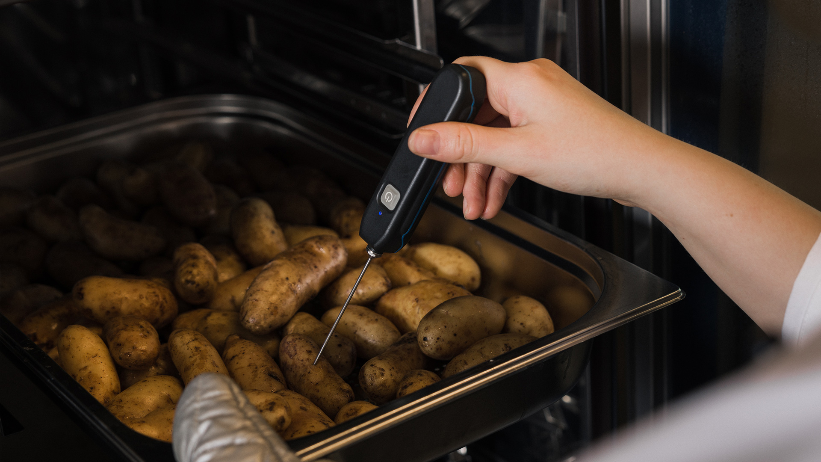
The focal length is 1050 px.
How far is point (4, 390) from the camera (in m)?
0.71
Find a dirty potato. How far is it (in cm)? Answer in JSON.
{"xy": [291, 282], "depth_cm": 78.9}
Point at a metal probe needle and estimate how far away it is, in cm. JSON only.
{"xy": [345, 306], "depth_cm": 74.1}
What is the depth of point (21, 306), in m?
0.83
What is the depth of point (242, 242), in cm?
88.9
